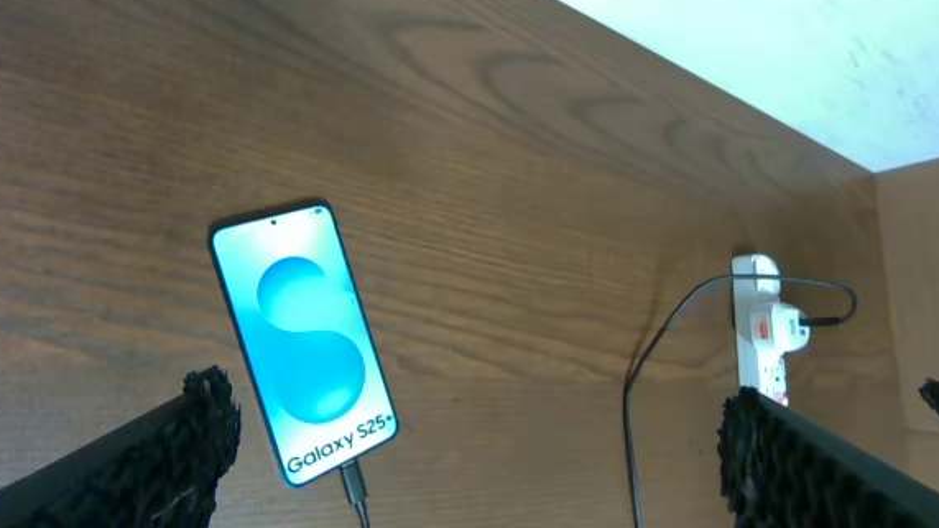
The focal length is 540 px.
The phone at [290, 291] has a depth from the camera of 31.9 centimeters.
To bring the tool in line with the phone at [290, 291], nudge it left.
